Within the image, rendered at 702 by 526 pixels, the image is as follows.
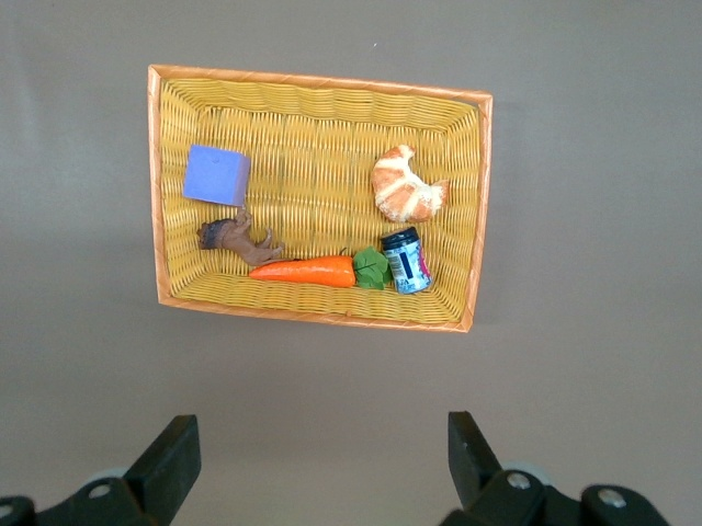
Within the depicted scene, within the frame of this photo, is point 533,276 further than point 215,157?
Yes

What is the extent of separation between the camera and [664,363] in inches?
23.33

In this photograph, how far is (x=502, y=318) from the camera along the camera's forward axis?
23.03 inches

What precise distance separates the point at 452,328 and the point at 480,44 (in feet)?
1.170

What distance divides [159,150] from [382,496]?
1.856ft

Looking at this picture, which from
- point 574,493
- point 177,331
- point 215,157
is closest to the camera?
point 215,157

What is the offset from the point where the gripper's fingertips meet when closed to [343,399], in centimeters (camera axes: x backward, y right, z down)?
(-44.0, -0.3, 13.2)

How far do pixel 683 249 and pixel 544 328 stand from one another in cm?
21.0

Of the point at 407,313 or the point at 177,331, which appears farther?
the point at 177,331

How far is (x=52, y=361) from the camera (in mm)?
598

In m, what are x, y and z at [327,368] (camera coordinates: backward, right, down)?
(-0.597, -0.037, 0.146)

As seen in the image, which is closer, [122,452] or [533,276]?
[533,276]

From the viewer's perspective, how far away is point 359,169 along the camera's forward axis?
0.548m

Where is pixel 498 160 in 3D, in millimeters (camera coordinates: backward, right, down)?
(-549, 188, -135)

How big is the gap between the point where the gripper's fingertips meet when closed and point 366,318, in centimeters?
36.9

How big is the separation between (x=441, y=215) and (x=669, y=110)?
31.6 centimetres

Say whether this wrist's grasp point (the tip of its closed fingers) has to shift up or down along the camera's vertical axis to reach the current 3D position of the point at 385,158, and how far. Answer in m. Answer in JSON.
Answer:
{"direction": "up", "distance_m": 0.190}

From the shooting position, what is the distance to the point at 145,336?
59.2 centimetres

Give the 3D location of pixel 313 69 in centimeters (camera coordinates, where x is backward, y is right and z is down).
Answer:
(-53.1, -5.1, -24.6)

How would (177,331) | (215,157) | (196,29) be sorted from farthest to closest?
(177,331) → (196,29) → (215,157)

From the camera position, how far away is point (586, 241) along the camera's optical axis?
56.5 centimetres

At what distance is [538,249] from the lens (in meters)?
0.568

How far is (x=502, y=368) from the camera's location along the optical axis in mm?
597

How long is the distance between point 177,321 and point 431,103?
0.439 metres

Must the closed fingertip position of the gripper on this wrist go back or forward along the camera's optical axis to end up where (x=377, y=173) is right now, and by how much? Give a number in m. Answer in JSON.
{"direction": "forward", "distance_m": 0.357}

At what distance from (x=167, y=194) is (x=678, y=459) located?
0.798m

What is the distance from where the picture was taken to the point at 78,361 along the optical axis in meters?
0.598
